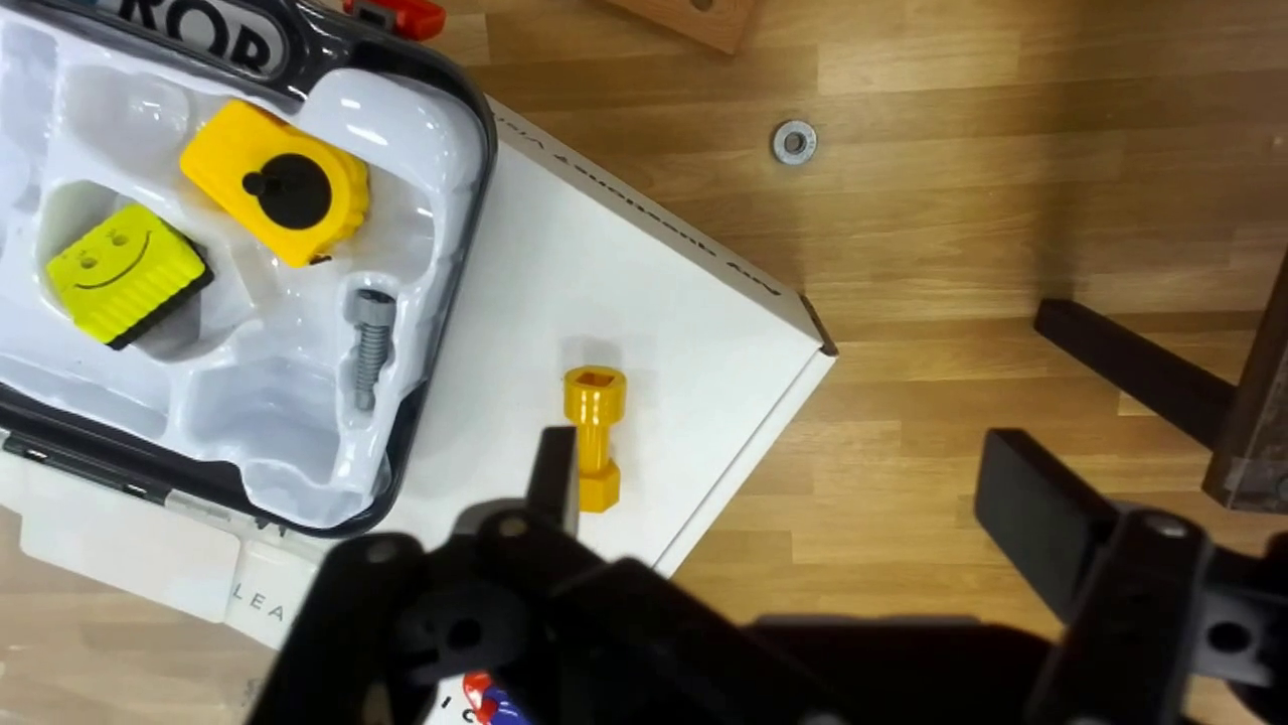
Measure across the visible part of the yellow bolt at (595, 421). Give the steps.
True span ≈ 7.3 cm
Opposite edges: (595, 367), (595, 512)
Span in the image = 512 - 367 = 145 px
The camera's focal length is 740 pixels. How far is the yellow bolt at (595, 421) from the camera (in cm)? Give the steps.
Distance from the camera = focal length · true span / span in the image = 740 · 7.3 / 145 = 37.3 cm
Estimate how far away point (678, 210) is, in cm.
43.9
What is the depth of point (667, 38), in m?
0.41
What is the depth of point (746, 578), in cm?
53.0
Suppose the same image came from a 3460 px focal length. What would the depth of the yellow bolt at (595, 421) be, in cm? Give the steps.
Distance from the camera = focal length · true span / span in the image = 3460 · 7.3 / 145 = 174.2 cm
